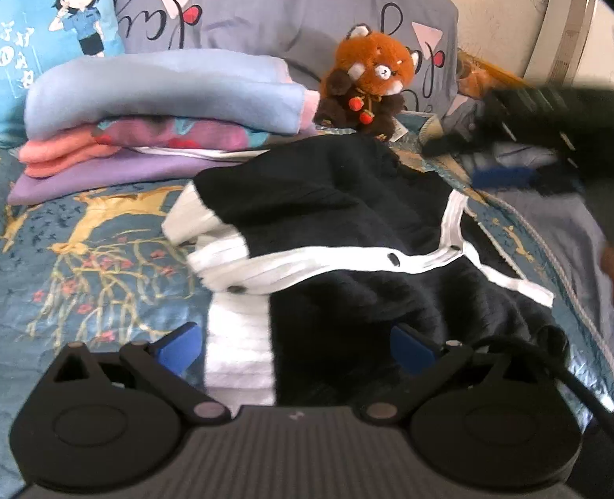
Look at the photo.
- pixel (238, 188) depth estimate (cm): 22.7
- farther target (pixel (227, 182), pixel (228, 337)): pixel (227, 182)
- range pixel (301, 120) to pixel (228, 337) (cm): 22.8
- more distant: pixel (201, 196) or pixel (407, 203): pixel (407, 203)
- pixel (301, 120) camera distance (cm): 28.8
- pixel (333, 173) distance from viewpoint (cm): 29.6
